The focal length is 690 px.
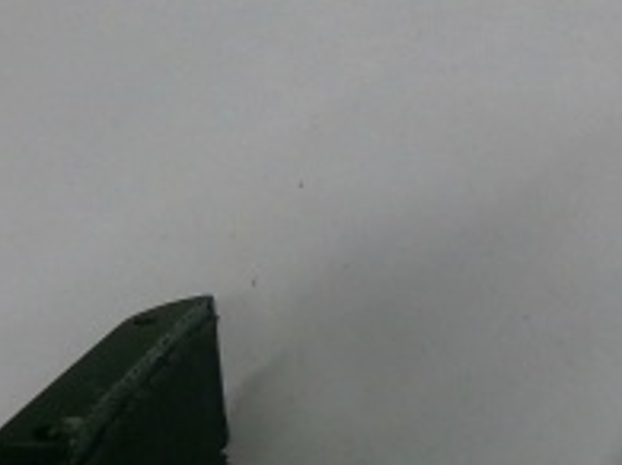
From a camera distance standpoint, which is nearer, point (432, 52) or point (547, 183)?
point (547, 183)

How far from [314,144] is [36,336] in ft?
0.192

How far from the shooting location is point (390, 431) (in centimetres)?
10.4

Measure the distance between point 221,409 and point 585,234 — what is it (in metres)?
0.068

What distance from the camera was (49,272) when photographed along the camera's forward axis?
0.128 metres

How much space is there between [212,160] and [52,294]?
1.44 inches

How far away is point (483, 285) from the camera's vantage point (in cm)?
11.4

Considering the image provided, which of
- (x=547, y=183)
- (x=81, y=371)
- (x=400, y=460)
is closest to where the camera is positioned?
(x=81, y=371)

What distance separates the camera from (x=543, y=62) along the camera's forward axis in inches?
5.46

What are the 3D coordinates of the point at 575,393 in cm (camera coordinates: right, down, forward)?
(4.1, 2.5, 10.2)

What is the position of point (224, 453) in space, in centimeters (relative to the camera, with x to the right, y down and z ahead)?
(-1.3, 3.4, 10.6)

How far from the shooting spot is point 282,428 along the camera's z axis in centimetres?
10.7

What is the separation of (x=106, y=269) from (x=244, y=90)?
0.147 ft

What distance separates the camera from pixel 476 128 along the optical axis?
132mm

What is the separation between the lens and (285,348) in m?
0.114

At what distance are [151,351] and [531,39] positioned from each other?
0.105 metres

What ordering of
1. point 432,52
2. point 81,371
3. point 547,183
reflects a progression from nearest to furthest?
point 81,371 < point 547,183 < point 432,52

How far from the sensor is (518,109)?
0.133 meters

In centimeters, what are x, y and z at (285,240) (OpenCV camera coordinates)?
(-0.4, 0.2, 12.5)

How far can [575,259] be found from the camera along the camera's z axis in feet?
0.374

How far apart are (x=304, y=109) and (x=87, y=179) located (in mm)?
42

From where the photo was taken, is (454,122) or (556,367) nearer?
(556,367)
